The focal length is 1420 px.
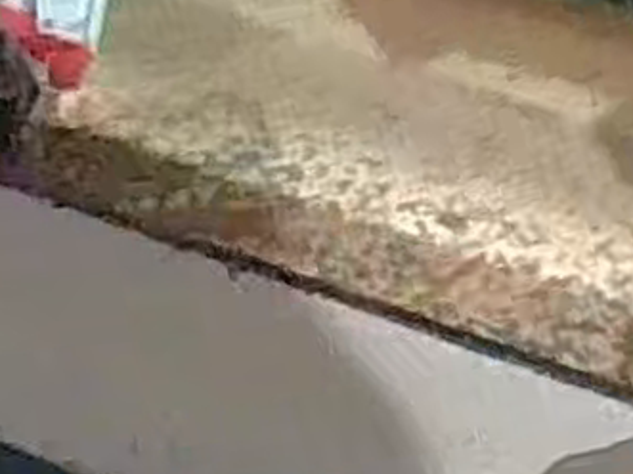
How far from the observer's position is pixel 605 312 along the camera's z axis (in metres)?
0.49

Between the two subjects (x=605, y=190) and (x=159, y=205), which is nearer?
(x=159, y=205)

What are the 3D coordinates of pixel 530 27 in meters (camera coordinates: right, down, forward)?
(0.086, -0.085, 0.582)

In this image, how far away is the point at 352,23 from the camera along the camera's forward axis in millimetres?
584

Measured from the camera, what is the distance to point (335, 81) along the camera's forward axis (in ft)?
1.86

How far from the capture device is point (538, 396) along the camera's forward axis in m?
0.39

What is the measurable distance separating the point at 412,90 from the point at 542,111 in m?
0.05

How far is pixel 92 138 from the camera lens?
0.51 m

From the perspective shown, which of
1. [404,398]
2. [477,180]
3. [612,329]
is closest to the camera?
[404,398]

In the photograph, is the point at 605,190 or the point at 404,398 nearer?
the point at 404,398

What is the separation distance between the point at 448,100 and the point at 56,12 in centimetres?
15.8

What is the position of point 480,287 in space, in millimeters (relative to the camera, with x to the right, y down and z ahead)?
(56, 17, 488)

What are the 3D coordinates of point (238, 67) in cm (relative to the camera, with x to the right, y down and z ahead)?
(-3.1, -6.8, 56.4)

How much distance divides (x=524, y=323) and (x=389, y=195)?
2.91 inches

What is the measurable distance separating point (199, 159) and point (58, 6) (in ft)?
0.27

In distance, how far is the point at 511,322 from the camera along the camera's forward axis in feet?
1.56

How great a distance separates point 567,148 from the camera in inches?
22.01

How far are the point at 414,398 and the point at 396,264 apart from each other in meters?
0.09

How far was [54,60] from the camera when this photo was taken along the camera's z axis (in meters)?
0.54

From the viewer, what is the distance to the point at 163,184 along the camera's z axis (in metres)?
0.50

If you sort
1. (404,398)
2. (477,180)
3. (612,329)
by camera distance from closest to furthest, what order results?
(404,398), (612,329), (477,180)

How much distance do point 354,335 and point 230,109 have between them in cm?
16.7
